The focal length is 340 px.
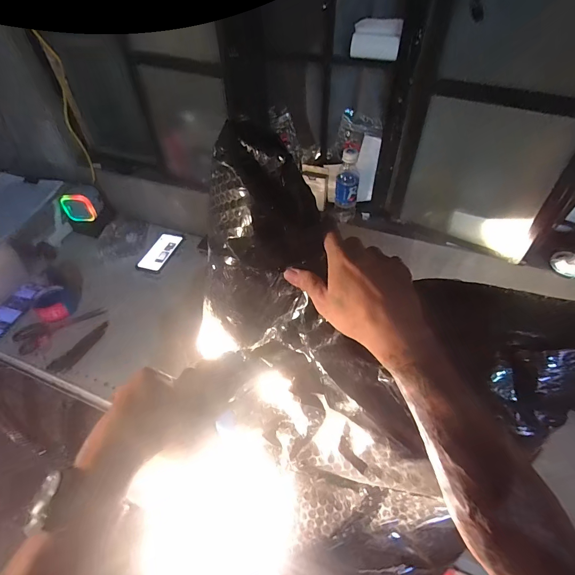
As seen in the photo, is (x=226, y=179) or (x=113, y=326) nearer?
(x=226, y=179)

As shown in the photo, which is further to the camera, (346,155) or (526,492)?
(346,155)

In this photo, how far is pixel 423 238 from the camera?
30.69 inches

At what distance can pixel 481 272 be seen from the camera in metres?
0.760

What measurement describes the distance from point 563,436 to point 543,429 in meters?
0.436

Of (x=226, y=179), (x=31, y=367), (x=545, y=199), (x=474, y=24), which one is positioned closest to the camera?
(x=226, y=179)

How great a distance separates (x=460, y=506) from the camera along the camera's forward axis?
10.69 inches

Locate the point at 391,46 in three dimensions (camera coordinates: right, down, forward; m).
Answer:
(0.188, -0.435, 0.618)

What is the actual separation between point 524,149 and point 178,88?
68.8 centimetres

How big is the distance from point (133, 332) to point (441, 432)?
772mm

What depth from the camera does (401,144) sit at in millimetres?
686

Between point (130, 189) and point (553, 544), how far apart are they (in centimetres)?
115.8

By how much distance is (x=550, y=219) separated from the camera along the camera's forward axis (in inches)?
24.39

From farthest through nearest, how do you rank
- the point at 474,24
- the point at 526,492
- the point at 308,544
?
the point at 474,24 > the point at 308,544 > the point at 526,492

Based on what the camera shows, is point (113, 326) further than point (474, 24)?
Yes

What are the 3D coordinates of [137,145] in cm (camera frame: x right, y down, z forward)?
(-43.1, -40.6, 98.2)

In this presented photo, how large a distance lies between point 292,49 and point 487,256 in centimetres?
58.8

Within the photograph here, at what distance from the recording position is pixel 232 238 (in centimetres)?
36.0

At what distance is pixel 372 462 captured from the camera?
0.411 metres

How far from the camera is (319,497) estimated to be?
43.8 centimetres

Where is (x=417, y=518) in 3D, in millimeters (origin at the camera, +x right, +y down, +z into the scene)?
(157, 279, 414)

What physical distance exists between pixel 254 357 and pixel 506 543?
0.294 meters

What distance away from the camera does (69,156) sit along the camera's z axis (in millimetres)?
1072
